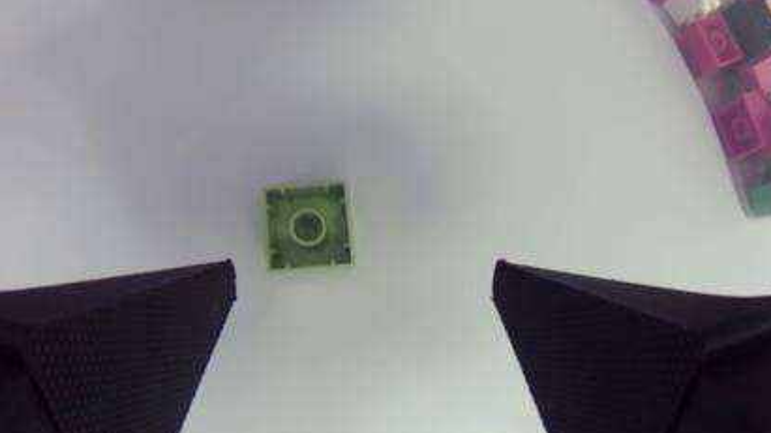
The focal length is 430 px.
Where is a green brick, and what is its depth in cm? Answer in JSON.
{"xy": [308, 240], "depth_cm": 15.7}
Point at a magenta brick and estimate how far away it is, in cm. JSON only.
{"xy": [710, 44], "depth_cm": 18.1}
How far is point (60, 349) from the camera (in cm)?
4.1
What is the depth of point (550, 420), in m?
0.07
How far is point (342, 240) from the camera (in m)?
0.16
